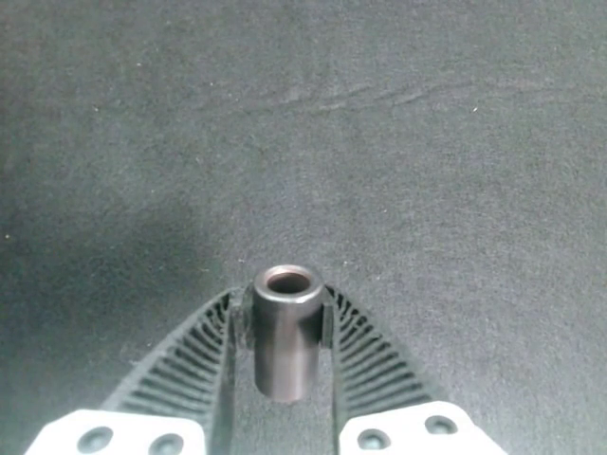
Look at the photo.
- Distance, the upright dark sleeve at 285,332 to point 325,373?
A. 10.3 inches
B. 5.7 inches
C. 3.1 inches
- C
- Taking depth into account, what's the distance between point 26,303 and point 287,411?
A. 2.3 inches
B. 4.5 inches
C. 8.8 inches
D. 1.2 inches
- B
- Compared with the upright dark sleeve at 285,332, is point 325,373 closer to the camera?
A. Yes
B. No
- B
